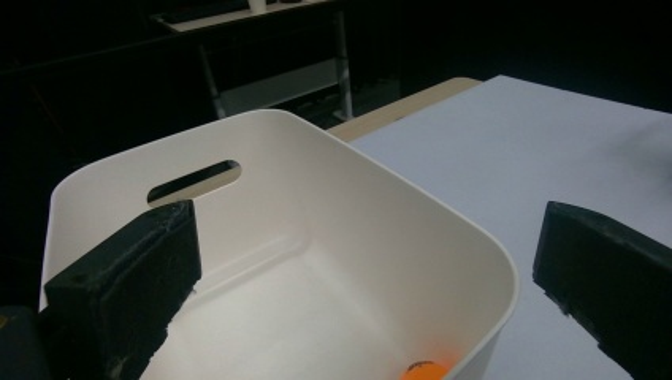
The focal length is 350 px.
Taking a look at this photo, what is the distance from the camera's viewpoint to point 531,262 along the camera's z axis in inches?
12.89

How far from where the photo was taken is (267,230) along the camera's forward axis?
36.4 centimetres

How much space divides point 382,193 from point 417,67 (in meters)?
1.472

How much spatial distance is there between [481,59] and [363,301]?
1.151 m

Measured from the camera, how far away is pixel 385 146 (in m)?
0.528

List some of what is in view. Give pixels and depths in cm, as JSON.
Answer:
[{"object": "white bin", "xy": [333, 238], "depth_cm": 31.9}]

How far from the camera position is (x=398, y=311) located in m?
0.270

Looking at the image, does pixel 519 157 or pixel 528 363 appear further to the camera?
pixel 519 157

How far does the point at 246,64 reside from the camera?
1.747 m

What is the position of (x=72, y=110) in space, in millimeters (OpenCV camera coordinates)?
(-1068, -325, 1379)

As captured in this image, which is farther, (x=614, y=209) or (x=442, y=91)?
(x=442, y=91)

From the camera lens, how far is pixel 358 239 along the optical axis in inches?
10.91

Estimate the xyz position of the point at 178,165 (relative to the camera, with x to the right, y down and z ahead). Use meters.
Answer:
(-0.133, -0.021, 0.288)

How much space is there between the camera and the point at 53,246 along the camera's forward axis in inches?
7.29

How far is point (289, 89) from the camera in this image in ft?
6.222

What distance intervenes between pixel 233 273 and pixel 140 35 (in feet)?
3.785

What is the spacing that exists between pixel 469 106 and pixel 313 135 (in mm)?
435
